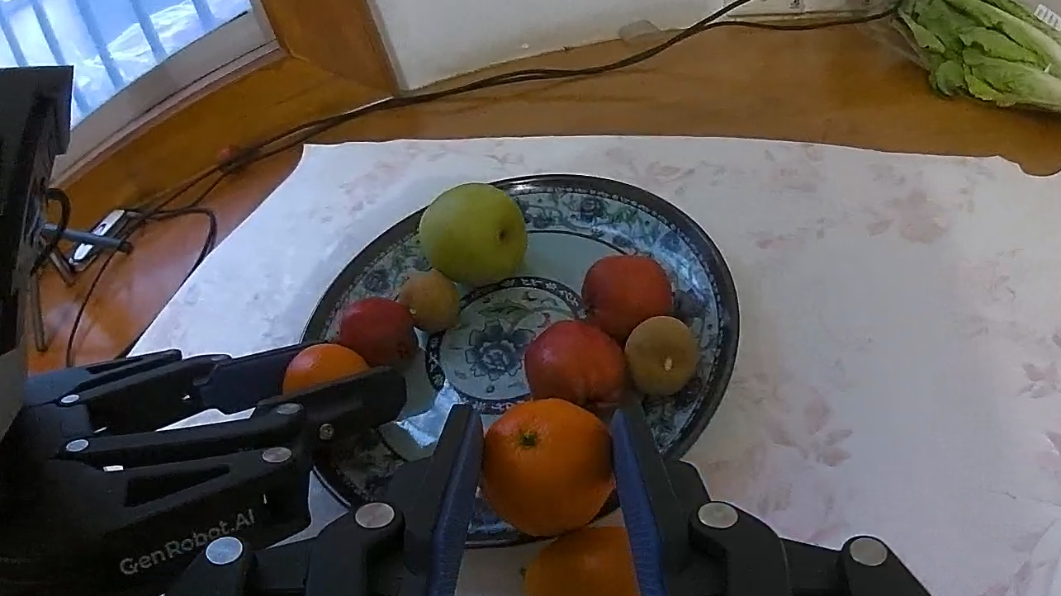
between the green apple at x=473, y=229 and the orange at x=547, y=475 which is further from camera green apple
For a 80 millimetres opening, is the green apple at x=473, y=229 narrow enough? Return a boolean. True
Depth-wise, the cloth at x=959, y=377 or the plate at x=579, y=217: which comes first? cloth
